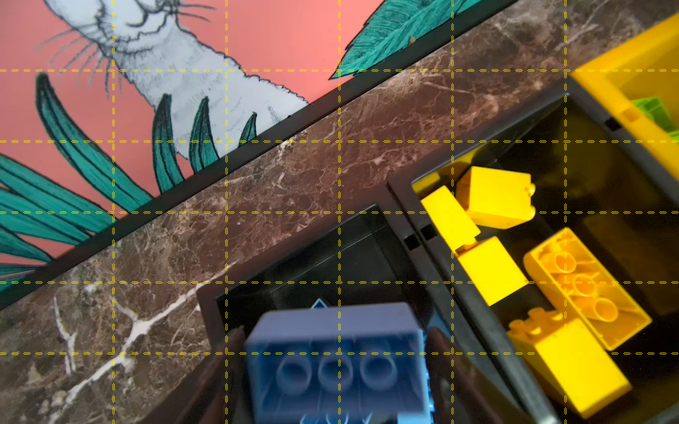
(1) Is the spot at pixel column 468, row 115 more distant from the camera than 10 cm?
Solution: yes
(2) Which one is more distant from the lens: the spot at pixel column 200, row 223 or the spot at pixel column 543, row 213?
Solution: spot at pixel column 200, row 223
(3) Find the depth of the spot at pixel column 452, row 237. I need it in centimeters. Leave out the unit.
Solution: 16
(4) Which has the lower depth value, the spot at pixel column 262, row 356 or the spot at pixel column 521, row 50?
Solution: spot at pixel column 262, row 356
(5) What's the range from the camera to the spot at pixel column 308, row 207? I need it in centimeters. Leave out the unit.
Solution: 22
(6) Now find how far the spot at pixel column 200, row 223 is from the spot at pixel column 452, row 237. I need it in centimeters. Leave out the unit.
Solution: 22
